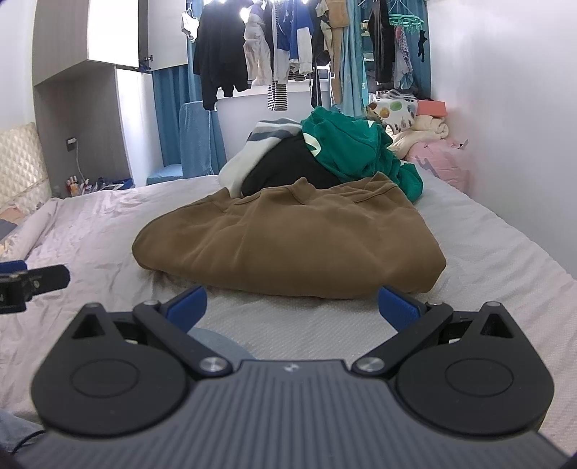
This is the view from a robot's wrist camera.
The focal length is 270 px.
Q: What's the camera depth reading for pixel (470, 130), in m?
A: about 1.511 metres
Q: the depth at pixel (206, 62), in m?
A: about 1.353 metres
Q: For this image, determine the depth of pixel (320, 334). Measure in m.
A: about 0.388 metres
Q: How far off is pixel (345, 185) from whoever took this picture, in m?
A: about 0.648 metres
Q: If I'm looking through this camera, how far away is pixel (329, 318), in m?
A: about 0.416 metres
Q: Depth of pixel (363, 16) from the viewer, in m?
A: about 1.455 metres
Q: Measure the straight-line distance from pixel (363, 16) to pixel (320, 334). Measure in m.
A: about 2.034 metres
